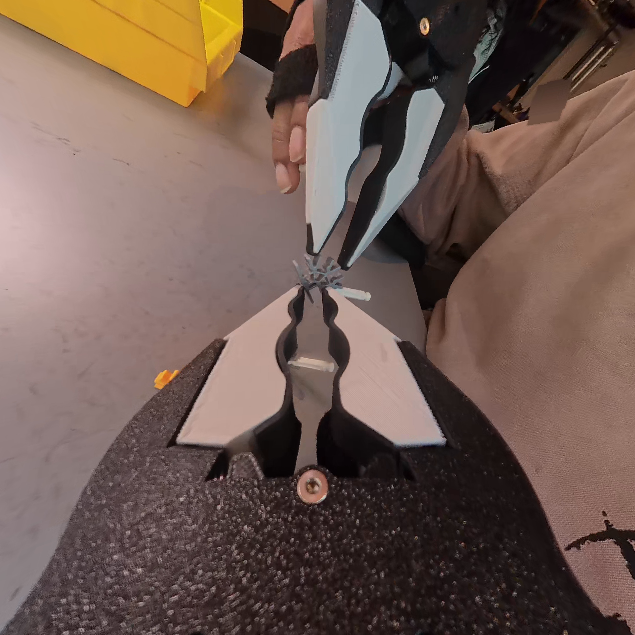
the depth at pixel (126, 23)?
A. 25.0 cm
B. 44.4 cm
=> A
How far back from the lens is the grey table seen at (120, 240)?
A. 39.8 cm
B. 84.9 cm
C. 18.6 cm
D. 8.7 cm
=> C
Is it the case that pixel (618, 464) lies farther from the camera than pixel (512, 109)?
A. Yes
B. No
=> B
Range to pixel (137, 141)?
A. 24.6 cm
B. 11.5 cm
C. 113.2 cm
D. 52.8 cm
=> A
